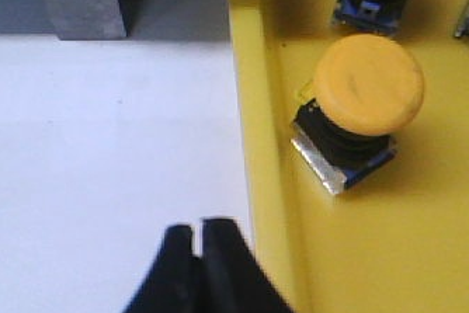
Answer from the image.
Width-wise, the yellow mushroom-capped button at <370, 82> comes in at 0.037 m.
